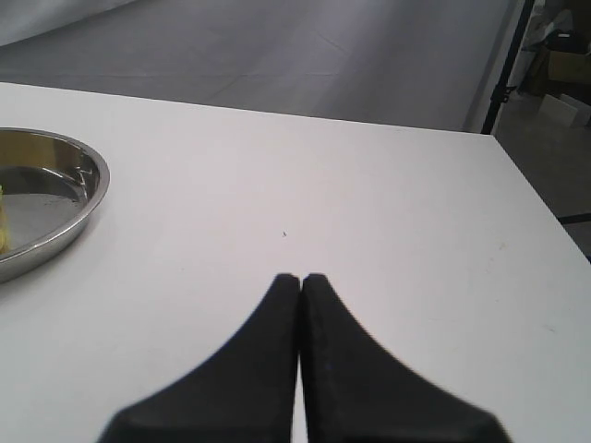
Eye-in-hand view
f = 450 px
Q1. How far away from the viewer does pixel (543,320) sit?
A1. 0.386 m

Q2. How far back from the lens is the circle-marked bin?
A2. I don't see any circle-marked bin in this image.

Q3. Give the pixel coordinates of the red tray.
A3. This photo doesn't show any red tray.

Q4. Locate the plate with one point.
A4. (93,197)

